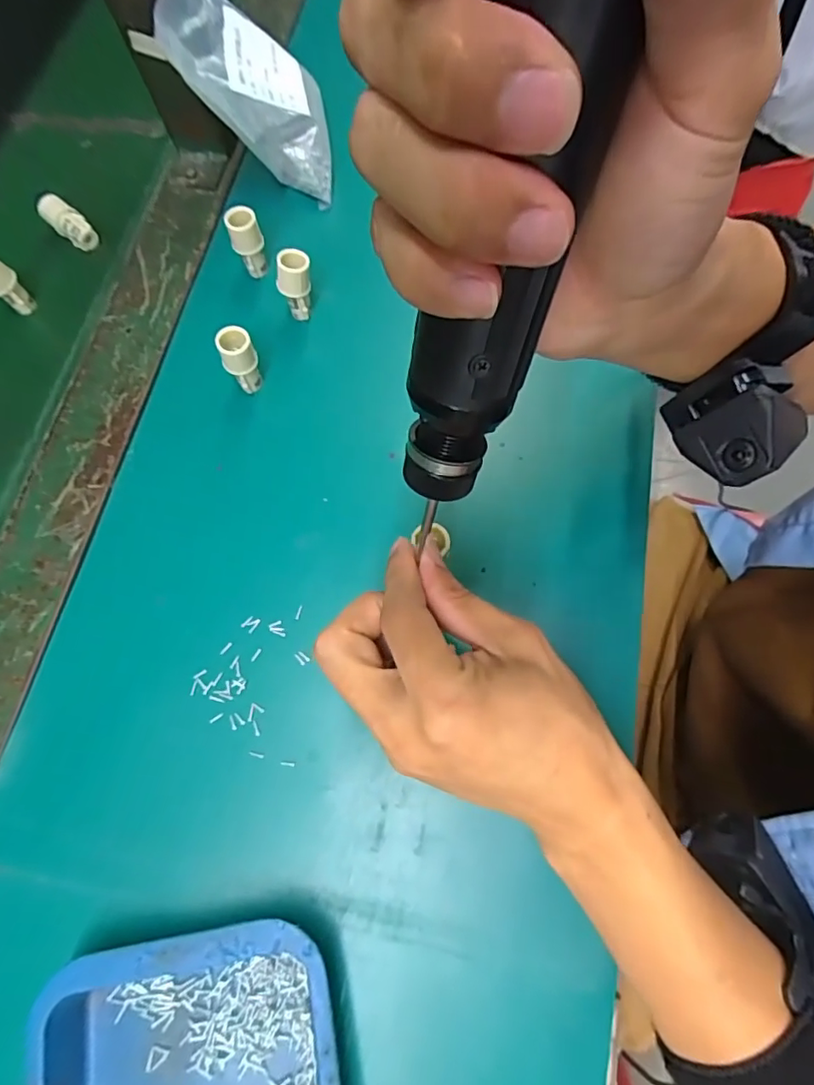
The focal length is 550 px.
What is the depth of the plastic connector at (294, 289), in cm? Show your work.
Opposite edges: (294, 248), (294, 318)
True size ≈ 4.4 cm
Size in pixels = 318 - 248 = 70 px
Distance = focal length * true size / size in pixels = 550 * 4.4 / 70 = 34.6 cm
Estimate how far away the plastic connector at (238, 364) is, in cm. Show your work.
Opposite edges: (227, 326), (252, 394)
True size ≈ 4.3 cm
Size in pixels = sqrt((252 - 227)^2 + (394 - 326)^2) = 72 px
Distance = focal length * true size / size in pixels = 550 * 4.3 / 72 = 32.8 cm
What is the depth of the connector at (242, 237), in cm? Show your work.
Opposite edges: (234, 206), (260, 278)
True size ≈ 4.9 cm
Size in pixels = sqrt((260 - 234)^2 + (278 - 206)^2) = 77 px
Distance = focal length * true size / size in pixels = 550 * 4.9 / 77 = 35.0 cm
